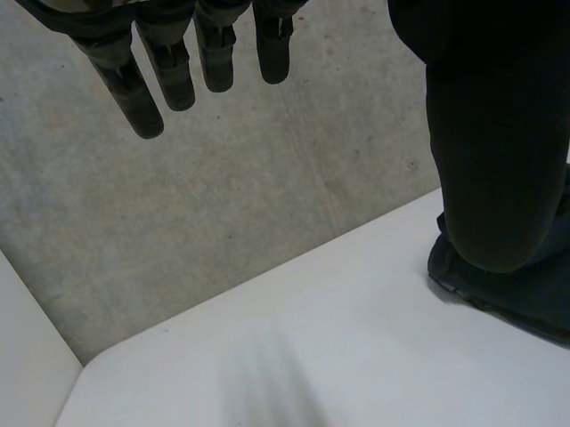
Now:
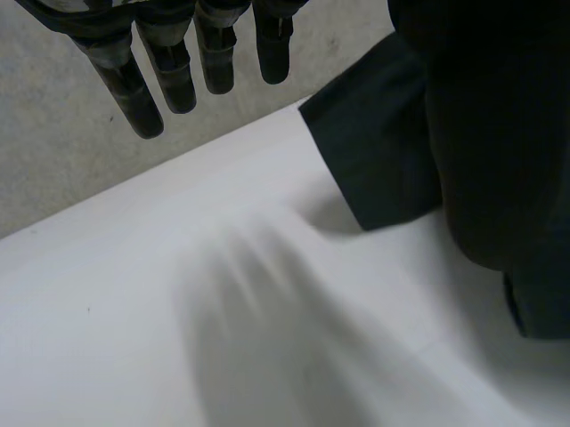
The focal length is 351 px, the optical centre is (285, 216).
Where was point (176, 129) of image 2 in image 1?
[278, 242]
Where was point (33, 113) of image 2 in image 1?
[174, 236]
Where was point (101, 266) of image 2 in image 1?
[238, 381]
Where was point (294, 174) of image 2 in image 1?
[395, 307]
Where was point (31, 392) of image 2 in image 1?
out of view
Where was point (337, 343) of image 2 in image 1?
out of view
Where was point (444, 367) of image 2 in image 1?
out of view
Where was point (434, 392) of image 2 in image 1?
out of view
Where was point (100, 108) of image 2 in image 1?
[222, 229]
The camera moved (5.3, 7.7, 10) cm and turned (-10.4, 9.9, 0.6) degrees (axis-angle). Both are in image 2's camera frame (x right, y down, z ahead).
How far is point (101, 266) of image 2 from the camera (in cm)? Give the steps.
Match in image 1: (238, 381)
Lens distortion: small
Corrected for the turn = (238, 381) rotated by (10.4, -9.9, -0.6) degrees = (181, 314)
Disparity in x = 181 - 101 = 80 px
Pixels from centre = 181 - 285 = -104 px
Depth = (focal length * move right - pixels from centre * move ahead) / disparity = (351 * 5.3 - (-104) * 10) / 80 = (1860.3 - (-1040)) / 80 = 2900.3 / 80 = 36.3 cm
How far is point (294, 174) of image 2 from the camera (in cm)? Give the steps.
Match in image 1: (395, 307)
Lens distortion: small
Corrected for the turn = (395, 307) rotated by (10.4, -9.9, -0.6) degrees = (329, 238)
Disparity in y = 238 - 174 = 64 px
Pixels from centre = 238 - 216 = 22 px
Depth = (focal length * move down - pixels from centre * move ahead) / disparity = (351 * 7.7 - 22 * 10) / 64 = (2702.7 - 220) / 64 = 2482.7 / 64 = 38.8 cm
